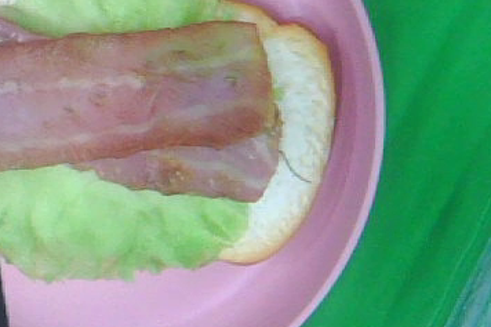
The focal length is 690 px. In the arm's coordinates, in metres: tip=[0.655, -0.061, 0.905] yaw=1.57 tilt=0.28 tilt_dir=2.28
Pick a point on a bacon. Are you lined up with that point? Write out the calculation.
Bacon: at (73, 98)
Spot straight below the gripper: (172, 124)
Gap right in the picture ≈ -0.033 m
Gap up in the picture ≈ 0.010 m
Picture right, in the arm's axes = (cos(yaw), sin(yaw)) = (cos(1.57), sin(1.57)) = (0.001, 1.000)
Picture up, in the arm's axes = (-sin(yaw), cos(yaw)) = (-1.000, 0.001)
Move = gap right * picture right + gap up * picture up = -0.033 * (0.001, 1.000) + 0.010 * (-1.000, 0.001) = (-0.010, -0.033) m
Target = tip + move = (0.655, -0.061) + (-0.010, -0.033) = (0.645, -0.094) m
Distance to move = sqrt((-0.010)^2 + (-0.033)^2) = 0.034 m
Lined up (within 0.02 m)? 0.034 >= 0.02, so no
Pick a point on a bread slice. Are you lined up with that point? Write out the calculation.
Bread slice: at (294, 51)
Spot straight below the gripper: (172, 124)
Gap right in the picture ≈ 0.047 m
Gap up in the picture ≈ 0.024 m
Picture right, in the arm's axes = (cos(yaw), sin(yaw)) = (cos(1.57), sin(1.57)) = (0.001, 1.000)
Picture up, in the arm's axes = (-sin(yaw), cos(yaw)) = (-1.000, 0.001)
Move = gap right * picture right + gap up * picture up = 0.047 * (0.001, 1.000) + 0.024 * (-1.000, 0.001) = (-0.024, 0.047) m
Target = tip + move = (0.655, -0.061) + (-0.024, 0.047) = (0.631, -0.014) m
Distance to move = sqrt((-0.024)^2 + 0.047^2) = 0.053 m
Lined up (within 0.02 m)? 0.053 >= 0.02, so no
